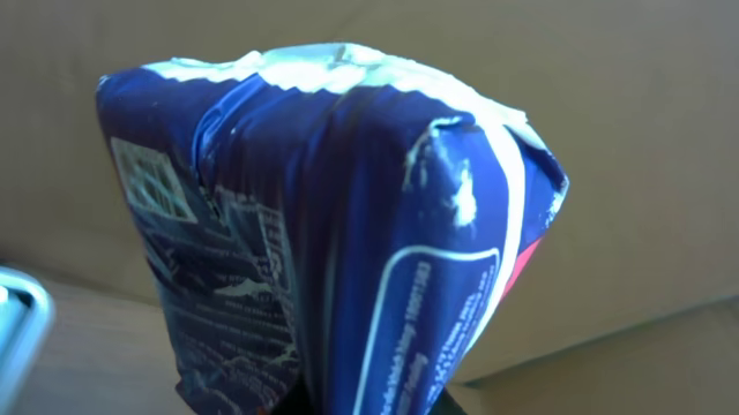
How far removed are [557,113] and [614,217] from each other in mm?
174

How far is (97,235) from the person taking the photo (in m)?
0.328

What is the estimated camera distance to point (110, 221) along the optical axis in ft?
1.041

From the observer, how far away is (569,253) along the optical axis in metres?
0.418

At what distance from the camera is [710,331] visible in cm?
56.5

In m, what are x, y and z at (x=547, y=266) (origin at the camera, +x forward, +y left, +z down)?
(0.436, -0.213, 0.071)

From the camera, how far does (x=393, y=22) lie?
20.6 centimetres

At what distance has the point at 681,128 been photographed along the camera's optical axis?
0.287 metres

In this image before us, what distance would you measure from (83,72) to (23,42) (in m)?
0.028

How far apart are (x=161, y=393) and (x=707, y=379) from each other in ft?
2.479

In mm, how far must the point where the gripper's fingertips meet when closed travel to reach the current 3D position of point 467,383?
726

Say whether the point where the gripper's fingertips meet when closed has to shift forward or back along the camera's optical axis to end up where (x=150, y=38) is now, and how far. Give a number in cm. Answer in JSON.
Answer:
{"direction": "forward", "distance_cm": 11.3}

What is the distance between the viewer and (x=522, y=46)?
0.732 ft

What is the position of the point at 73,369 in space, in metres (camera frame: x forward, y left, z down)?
(0.326, 0.257, 0.144)

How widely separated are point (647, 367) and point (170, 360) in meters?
0.707

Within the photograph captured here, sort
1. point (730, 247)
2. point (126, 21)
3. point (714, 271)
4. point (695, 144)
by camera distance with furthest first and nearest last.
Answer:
point (714, 271)
point (730, 247)
point (695, 144)
point (126, 21)

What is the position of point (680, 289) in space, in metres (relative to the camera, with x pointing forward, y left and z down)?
(0.525, -0.446, 0.119)

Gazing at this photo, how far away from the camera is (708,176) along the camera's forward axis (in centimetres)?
33.7

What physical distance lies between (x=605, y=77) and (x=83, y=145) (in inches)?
14.07

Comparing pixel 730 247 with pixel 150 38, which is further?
pixel 730 247

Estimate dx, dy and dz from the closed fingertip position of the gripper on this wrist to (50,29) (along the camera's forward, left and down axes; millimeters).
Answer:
(105, 170, -130)

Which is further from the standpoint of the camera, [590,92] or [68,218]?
[68,218]

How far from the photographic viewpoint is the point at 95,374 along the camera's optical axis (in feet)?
1.097

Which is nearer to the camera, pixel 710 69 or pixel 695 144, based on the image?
pixel 710 69

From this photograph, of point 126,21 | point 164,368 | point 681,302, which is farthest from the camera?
point 681,302

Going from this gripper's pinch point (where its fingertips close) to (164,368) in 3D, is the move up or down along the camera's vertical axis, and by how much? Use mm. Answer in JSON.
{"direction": "down", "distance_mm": 130}

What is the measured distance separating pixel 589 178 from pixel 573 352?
1.568ft
